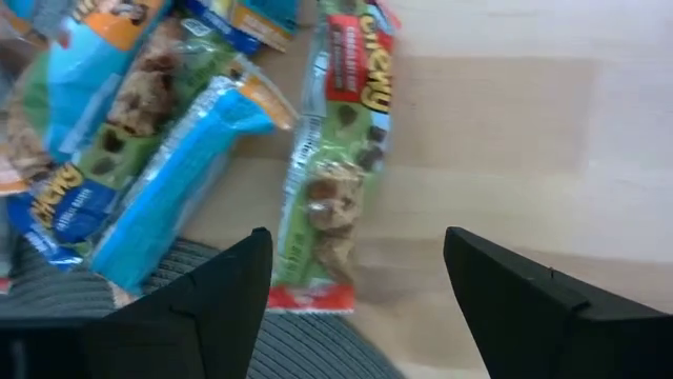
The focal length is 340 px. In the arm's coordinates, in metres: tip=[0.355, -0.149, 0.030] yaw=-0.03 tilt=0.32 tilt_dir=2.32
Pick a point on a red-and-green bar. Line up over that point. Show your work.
Red-and-green bar: at (331, 195)
Where the gripper would land: (379, 218)
Error right in the picture ≈ -0.016 m
Error up in the picture ≈ 0.013 m
Picture right, in the arm's axes = (cos(yaw), sin(yaw)) = (cos(-0.03), sin(-0.03)) = (1.000, -0.030)
Picture up, in the arm's axes = (-sin(yaw), cos(yaw)) = (0.030, 1.000)
Move = error right · picture right + error up · picture up = -0.016 · (1.000, -0.030) + 0.013 · (0.030, 1.000) = (-0.016, 0.013) m
Goal = tip + move = (0.355, -0.149) + (-0.016, 0.013) = (0.339, -0.136) m
Distance to move = √((-0.016)² + 0.013²) = 0.021 m
Lined up before moving (within 0.02 m)? 0.021 ≥ 0.02, so no
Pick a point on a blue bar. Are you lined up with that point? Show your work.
Blue bar: at (180, 183)
Where the gripper would land: (379, 218)
Error right in the picture ≈ -0.075 m
Error up in the picture ≈ 0.016 m
Picture right, in the arm's axes = (cos(yaw), sin(yaw)) = (cos(-0.03), sin(-0.03)) = (1.000, -0.030)
Picture up, in the arm's axes = (-sin(yaw), cos(yaw)) = (0.030, 1.000)
Move = error right · picture right + error up · picture up = -0.075 · (1.000, -0.030) + 0.016 · (0.030, 1.000) = (-0.075, 0.018) m
Goal = tip + move = (0.355, -0.149) + (-0.075, 0.018) = (0.280, -0.131) m
Distance to move = √((-0.075)² + 0.018²) = 0.077 m
Lined up (within 0.02 m)? 0.077 ≥ 0.02, so no
